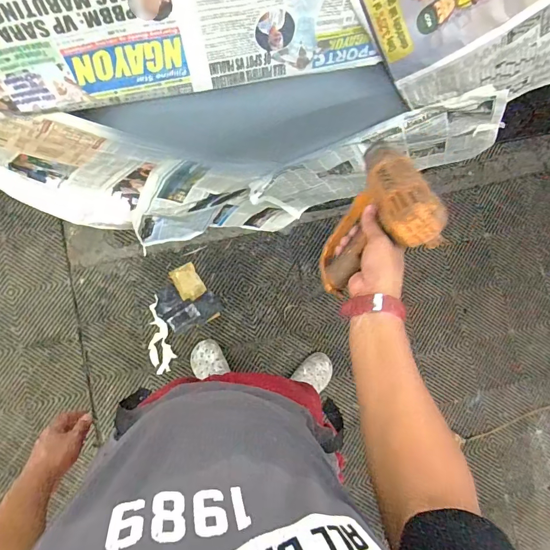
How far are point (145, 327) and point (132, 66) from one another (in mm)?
1070

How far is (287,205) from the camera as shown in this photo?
1040 mm

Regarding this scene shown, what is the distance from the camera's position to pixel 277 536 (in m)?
0.257

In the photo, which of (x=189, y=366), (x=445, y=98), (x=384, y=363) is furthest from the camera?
(x=189, y=366)

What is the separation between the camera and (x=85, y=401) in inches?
53.12

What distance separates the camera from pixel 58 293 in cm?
138.9

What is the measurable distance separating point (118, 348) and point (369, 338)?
116.8 centimetres

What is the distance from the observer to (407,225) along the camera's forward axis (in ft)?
1.580

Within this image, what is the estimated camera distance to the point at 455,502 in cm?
34.9

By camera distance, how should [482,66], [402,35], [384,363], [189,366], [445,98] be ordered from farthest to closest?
[189,366], [445,98], [482,66], [402,35], [384,363]

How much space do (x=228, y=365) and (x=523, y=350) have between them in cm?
115.7

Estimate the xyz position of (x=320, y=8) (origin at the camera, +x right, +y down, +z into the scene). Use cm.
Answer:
(5.4, -31.8, 45.6)

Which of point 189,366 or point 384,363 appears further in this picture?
point 189,366

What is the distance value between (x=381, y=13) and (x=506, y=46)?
0.707ft

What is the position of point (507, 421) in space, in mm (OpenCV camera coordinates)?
(907, 573, 1495)

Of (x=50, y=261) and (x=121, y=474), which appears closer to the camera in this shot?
(x=121, y=474)

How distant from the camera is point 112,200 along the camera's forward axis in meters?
0.781

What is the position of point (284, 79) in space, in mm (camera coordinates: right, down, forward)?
(13, -274, 537)

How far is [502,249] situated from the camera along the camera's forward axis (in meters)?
1.585

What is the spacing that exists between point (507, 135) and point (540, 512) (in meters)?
1.482

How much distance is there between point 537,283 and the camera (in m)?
1.528

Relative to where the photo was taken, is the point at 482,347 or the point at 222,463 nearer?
the point at 222,463

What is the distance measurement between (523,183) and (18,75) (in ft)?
5.725
